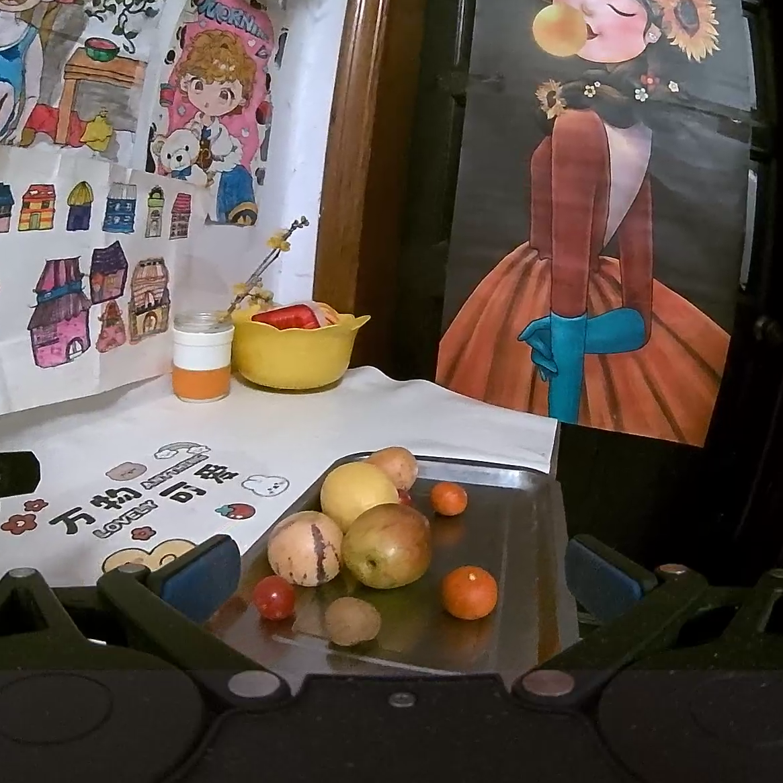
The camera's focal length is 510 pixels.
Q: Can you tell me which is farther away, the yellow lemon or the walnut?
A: the yellow lemon
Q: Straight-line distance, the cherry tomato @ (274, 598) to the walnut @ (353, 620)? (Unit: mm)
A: 48 millimetres
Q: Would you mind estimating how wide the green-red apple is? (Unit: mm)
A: 53 millimetres
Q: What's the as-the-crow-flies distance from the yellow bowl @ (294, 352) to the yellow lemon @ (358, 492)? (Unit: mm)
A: 352 millimetres
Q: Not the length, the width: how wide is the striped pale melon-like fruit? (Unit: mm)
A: 45 millimetres
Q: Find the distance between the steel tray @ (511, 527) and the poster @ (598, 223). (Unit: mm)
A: 726 millimetres
